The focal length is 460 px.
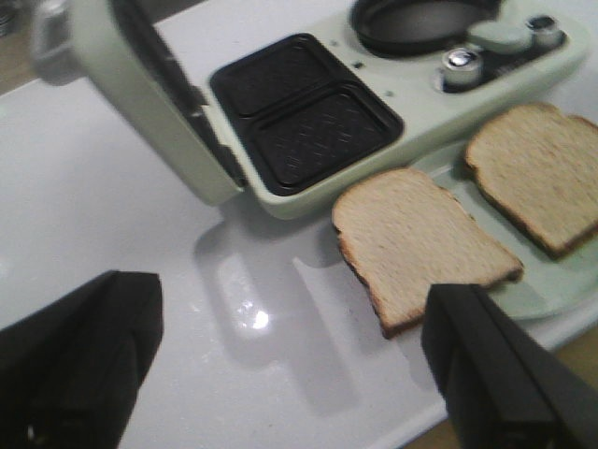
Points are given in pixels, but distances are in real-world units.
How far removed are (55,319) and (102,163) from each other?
57.1 cm

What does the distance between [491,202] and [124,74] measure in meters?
0.31

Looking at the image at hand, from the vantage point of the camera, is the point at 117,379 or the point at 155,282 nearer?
the point at 117,379

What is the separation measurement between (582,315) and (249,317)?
0.26 m

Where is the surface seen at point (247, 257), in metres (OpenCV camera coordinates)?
(-0.051, 0.052, 0.444)

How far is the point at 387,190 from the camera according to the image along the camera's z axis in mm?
399

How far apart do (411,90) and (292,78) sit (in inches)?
5.35

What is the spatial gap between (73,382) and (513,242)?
1.219 feet

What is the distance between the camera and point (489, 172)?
402mm

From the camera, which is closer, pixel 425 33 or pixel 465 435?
pixel 465 435

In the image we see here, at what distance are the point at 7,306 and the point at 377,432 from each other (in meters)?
0.40

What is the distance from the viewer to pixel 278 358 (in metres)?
0.37

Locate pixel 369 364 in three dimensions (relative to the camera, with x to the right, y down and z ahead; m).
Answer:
(0.053, 0.122, 0.350)

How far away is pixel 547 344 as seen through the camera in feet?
1.07

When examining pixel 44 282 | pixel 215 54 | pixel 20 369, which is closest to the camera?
pixel 20 369

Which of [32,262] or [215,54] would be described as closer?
[32,262]

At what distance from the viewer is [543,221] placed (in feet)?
1.19

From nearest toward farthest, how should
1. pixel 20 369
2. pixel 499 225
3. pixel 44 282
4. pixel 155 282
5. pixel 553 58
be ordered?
pixel 20 369 < pixel 155 282 < pixel 499 225 < pixel 553 58 < pixel 44 282

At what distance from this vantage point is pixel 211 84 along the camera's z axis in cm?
53.4

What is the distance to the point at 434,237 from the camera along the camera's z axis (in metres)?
0.37

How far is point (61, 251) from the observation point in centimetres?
51.9

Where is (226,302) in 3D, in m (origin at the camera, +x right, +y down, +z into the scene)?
(-0.067, 0.090, 0.418)

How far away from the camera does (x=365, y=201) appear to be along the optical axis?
1.300 feet
